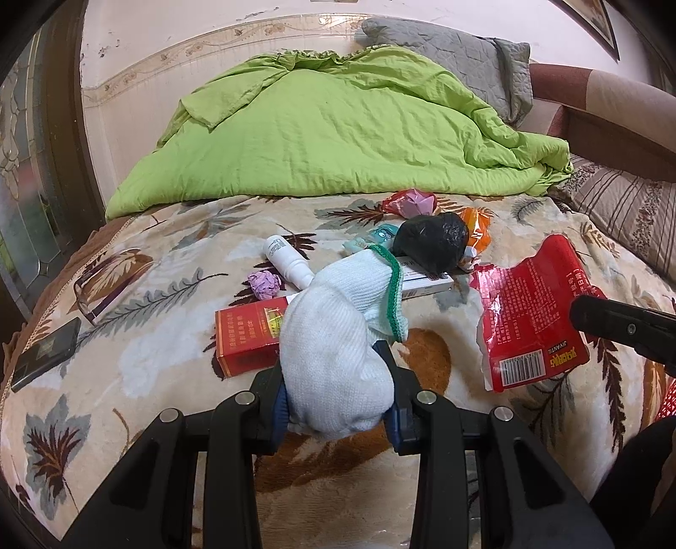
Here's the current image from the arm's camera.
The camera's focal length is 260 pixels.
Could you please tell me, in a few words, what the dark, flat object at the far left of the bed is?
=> A mobile phone
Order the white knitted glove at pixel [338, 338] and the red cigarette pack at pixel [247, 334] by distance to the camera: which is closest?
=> white knitted glove
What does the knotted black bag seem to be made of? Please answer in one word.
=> Plastic
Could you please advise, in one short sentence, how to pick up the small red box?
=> Grip it gently by its sides so that it doesn't get crushed.
